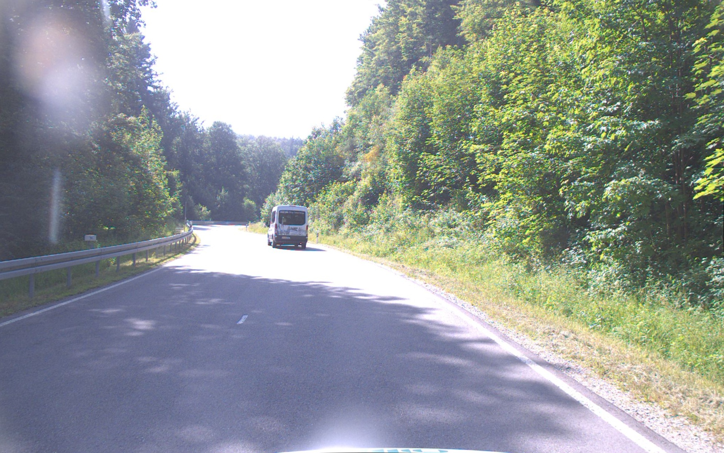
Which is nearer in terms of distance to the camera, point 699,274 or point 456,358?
point 456,358

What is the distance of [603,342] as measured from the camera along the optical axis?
8.33 meters

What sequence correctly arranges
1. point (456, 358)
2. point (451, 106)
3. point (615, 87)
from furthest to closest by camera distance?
point (451, 106) → point (615, 87) → point (456, 358)

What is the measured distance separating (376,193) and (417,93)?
12.7 metres

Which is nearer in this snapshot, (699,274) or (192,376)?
(192,376)

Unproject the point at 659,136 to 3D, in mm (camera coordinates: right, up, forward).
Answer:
(5733, 1608, 11964)

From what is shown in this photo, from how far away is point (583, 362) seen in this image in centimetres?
707

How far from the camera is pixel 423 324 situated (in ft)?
31.4

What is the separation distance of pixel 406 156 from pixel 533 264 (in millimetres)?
21687

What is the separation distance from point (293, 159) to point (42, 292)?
222 feet

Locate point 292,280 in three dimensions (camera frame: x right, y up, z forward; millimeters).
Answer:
(-2028, -1474, 16286)

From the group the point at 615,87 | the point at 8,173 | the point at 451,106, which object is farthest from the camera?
the point at 451,106

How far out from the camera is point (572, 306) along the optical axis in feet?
37.9

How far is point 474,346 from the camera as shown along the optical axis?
778 centimetres

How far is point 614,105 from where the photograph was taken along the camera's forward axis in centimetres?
1351

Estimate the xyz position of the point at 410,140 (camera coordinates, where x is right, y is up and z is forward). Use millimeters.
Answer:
(2629, 4856, 37644)

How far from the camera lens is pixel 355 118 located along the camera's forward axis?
79.7m

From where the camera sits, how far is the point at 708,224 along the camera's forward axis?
11.1 m

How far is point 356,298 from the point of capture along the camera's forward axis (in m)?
12.8

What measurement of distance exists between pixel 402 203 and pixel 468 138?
11082 millimetres

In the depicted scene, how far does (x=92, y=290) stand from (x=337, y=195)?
45335mm

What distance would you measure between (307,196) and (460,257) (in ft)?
183

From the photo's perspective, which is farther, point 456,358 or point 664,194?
point 664,194
